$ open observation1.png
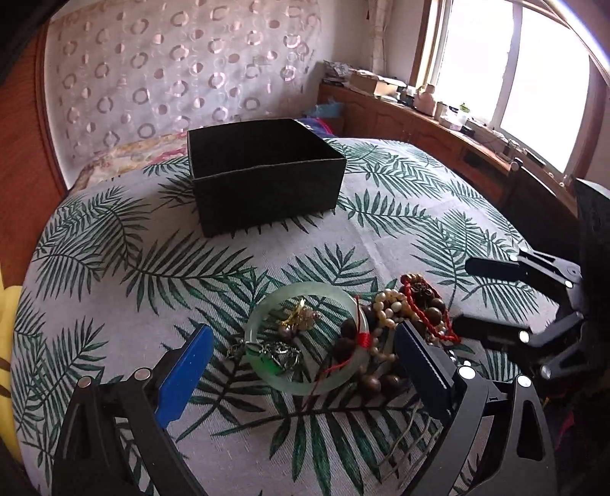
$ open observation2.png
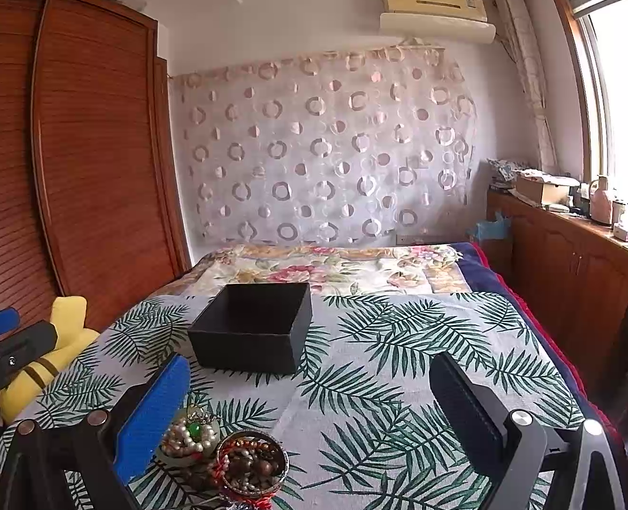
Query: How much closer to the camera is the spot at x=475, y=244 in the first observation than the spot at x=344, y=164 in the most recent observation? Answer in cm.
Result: 186.2 cm.
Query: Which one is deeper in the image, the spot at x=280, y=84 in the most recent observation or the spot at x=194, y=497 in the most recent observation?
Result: The spot at x=280, y=84 in the most recent observation.
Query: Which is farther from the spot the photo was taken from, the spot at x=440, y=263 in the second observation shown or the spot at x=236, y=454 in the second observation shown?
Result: The spot at x=440, y=263 in the second observation shown.
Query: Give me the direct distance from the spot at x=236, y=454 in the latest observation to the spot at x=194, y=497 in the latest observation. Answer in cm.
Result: 5.9 cm.
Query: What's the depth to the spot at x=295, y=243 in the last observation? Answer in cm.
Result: 232.9 cm.
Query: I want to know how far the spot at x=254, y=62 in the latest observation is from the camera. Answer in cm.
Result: 189.8 cm.
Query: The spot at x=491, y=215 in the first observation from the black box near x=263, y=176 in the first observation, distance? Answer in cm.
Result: 35.5 cm.
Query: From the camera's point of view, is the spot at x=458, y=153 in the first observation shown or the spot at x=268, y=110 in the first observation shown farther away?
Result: The spot at x=268, y=110 in the first observation shown.
